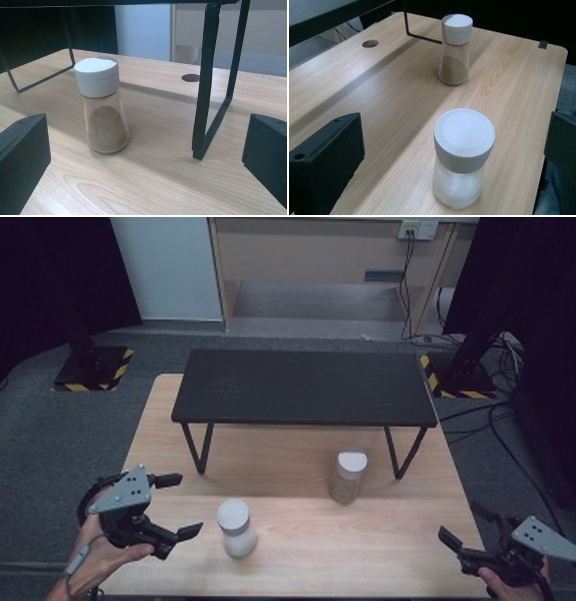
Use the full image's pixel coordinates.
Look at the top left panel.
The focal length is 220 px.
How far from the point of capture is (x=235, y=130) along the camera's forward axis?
437mm

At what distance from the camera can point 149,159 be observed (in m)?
0.377

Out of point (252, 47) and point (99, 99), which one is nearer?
point (99, 99)

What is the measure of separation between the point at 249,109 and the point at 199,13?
141.9 centimetres

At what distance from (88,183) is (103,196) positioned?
3.7 centimetres

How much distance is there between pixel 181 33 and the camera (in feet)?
6.065

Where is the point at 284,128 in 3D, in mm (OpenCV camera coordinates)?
(51, 8, 83)

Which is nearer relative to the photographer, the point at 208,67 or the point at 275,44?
the point at 208,67

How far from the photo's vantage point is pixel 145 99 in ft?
1.890

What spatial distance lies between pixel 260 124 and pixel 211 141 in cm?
33.5

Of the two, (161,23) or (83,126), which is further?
(161,23)

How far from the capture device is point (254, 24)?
1.617 meters

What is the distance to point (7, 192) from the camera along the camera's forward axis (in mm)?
62

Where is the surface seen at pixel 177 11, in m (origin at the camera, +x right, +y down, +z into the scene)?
(0.269, -0.768, 1.764)

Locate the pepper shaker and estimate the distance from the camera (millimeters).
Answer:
(104, 112), 343 millimeters

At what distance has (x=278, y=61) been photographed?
2.403m

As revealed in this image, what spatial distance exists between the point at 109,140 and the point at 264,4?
1641 millimetres

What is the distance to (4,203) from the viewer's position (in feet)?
0.198
